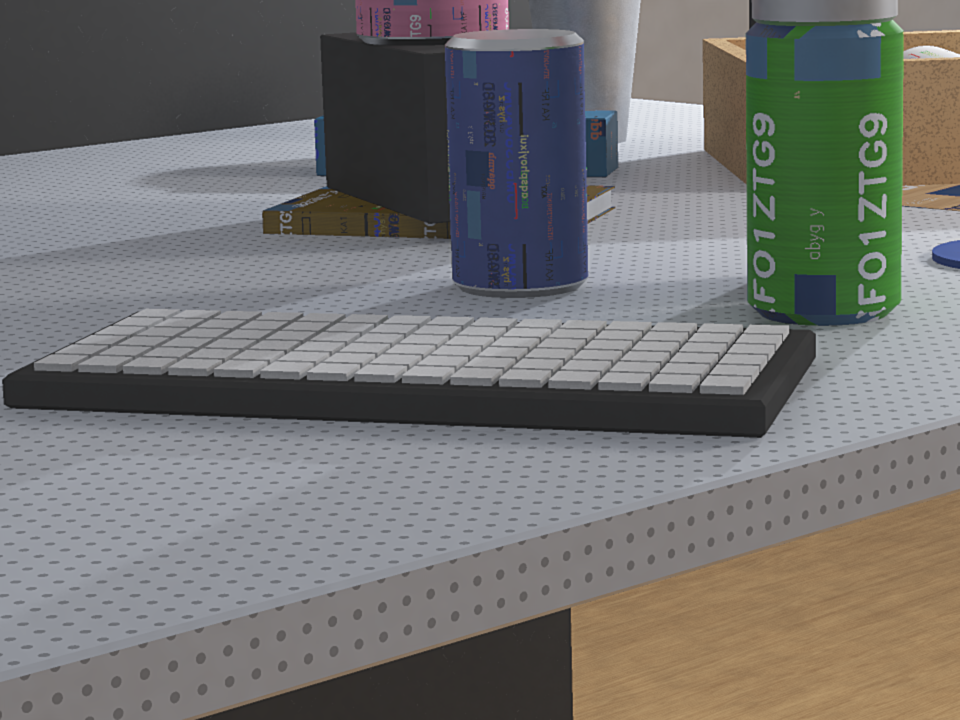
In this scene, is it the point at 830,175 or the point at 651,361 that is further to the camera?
the point at 830,175

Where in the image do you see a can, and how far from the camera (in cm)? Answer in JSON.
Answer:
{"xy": [517, 162], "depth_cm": 113.2}

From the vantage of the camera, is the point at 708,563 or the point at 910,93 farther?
the point at 910,93

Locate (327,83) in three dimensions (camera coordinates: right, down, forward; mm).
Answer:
(-89, -161, 1414)

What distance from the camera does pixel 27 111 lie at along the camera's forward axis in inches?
68.51

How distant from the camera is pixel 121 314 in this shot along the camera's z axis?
1139 mm

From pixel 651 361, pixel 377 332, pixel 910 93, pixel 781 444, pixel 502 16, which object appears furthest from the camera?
pixel 910 93

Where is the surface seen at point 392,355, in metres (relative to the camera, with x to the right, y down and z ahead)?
(-0.034, -0.002, 0.951)

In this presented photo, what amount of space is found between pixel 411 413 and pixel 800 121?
0.246 meters

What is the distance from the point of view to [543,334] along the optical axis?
38.66 inches

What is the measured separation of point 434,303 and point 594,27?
0.570 metres

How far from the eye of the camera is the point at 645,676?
308.2 centimetres

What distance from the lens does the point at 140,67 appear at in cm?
179.5

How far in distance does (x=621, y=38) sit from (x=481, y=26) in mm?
368

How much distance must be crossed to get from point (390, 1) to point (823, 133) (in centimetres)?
35.2

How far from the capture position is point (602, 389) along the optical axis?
89.5 cm

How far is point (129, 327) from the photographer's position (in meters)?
1.021

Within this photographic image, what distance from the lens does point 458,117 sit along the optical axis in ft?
3.748
